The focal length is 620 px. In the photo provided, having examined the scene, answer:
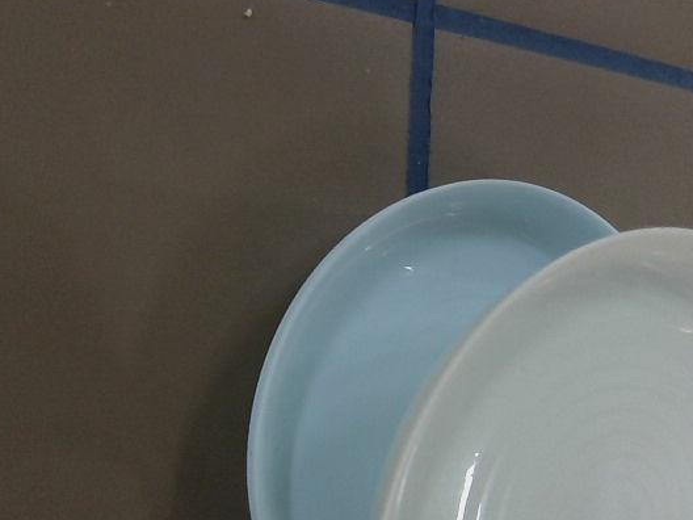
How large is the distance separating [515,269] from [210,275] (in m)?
0.11

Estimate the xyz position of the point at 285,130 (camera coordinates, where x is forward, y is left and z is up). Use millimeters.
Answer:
(215, 21, 45)

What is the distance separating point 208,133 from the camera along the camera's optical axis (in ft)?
0.67

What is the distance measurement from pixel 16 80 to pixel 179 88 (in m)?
0.05

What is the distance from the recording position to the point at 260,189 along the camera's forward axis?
0.21m

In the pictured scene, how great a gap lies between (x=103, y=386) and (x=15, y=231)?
0.175 feet

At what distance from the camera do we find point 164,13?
202 millimetres

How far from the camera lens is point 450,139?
0.24 meters

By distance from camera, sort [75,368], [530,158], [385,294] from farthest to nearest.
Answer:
1. [530,158]
2. [385,294]
3. [75,368]

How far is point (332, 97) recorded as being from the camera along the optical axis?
22.3cm

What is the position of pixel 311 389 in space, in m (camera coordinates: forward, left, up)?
(0.205, 0.012, -0.043)

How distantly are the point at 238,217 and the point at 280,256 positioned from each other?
1.9 cm

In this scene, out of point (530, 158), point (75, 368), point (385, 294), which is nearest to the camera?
point (75, 368)

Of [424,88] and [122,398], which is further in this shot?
[424,88]

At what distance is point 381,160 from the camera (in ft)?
0.75

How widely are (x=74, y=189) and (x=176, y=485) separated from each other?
0.10 meters

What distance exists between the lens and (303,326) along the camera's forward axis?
0.650ft

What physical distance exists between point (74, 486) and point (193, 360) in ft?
0.17

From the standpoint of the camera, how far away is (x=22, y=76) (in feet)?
0.60

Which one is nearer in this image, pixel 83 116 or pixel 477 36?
pixel 83 116

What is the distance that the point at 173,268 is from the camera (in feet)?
0.65

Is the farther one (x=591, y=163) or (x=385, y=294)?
(x=591, y=163)

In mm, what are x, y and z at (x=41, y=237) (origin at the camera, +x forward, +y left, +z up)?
(183, 92, 7)
